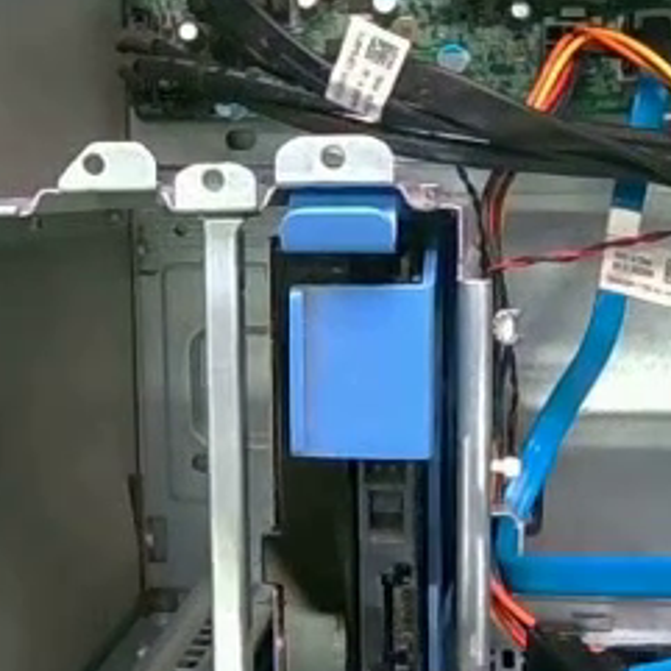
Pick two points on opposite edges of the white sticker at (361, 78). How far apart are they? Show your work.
Real span: about 1.9 cm
Edge pixels: (347, 109), (384, 28)
Span in pixels = sqrt((384 - 347)^2 + (109 - 28)^2) = 89 px
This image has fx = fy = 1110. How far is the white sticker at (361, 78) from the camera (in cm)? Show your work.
Distance from the camera = focal length * real span / span in pixels = 1110 * 1.9 / 89 = 23.7 cm
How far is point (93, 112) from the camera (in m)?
0.281
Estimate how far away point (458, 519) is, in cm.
17.6
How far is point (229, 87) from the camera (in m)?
0.255
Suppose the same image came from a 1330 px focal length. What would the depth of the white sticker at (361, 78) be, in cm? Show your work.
Distance from the camera = focal length * real span / span in pixels = 1330 * 1.9 / 89 = 28.4 cm
